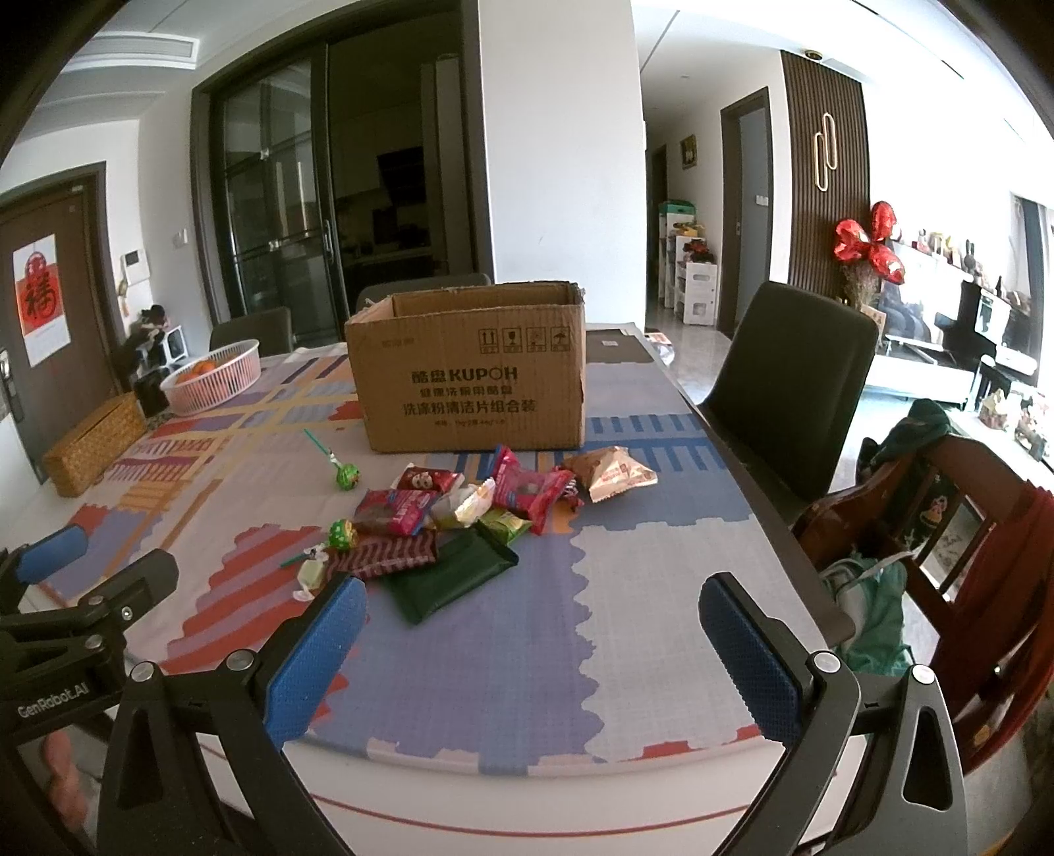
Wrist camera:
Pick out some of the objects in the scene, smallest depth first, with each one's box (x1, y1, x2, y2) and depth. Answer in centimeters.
striped maroon snack packet: [327, 530, 437, 581]; 28.2 cm
dark green snack packet: [384, 523, 518, 624]; 28.5 cm
green lollipop: [328, 519, 358, 551]; 29.5 cm
red snack packet: [352, 489, 441, 537]; 31.3 cm
red snack packet: [491, 446, 574, 535]; 31.7 cm
red snack packet: [396, 466, 460, 494]; 36.2 cm
cardboard box: [345, 282, 585, 452]; 36.7 cm
green lollipop: [304, 428, 360, 491]; 36.7 cm
pink plastic basket: [160, 339, 261, 416]; 64.0 cm
black chair: [700, 282, 877, 525]; 67.9 cm
black chair: [209, 307, 294, 357]; 89.8 cm
black chair: [355, 273, 491, 312]; 93.8 cm

